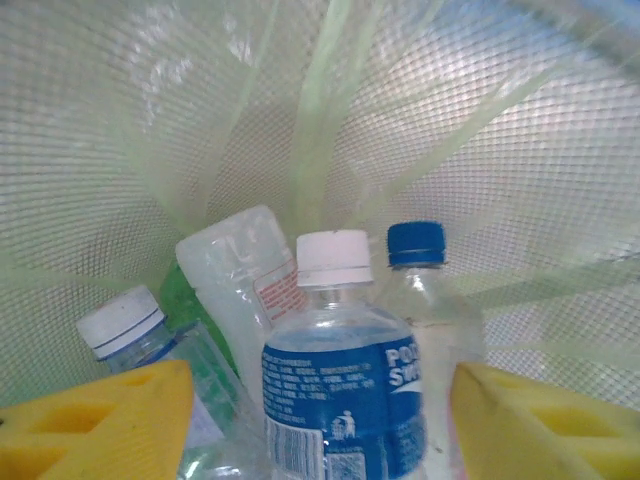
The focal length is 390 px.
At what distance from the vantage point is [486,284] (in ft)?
0.69

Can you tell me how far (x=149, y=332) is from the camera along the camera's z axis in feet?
0.53

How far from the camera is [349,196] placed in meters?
0.23

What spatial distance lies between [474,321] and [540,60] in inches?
5.34

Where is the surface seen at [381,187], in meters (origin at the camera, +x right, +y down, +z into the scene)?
(0.034, -0.028, 0.209)

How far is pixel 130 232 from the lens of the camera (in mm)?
171

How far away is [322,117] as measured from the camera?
158mm

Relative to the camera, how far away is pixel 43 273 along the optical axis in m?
0.14

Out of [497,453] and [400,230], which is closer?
[497,453]

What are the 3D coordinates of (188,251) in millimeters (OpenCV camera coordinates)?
(-61, 5, 184)

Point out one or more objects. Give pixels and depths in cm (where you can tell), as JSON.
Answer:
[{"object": "blue-capped clear bottle", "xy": [420, 290]}, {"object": "red label", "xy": [280, 296], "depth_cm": 18.7}]

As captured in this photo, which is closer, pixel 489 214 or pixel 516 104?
pixel 516 104

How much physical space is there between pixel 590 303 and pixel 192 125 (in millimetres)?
170

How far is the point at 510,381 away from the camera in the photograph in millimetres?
81

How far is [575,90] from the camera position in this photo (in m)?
0.12

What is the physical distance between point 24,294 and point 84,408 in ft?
0.29

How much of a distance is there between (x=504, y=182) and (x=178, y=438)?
14.8 cm
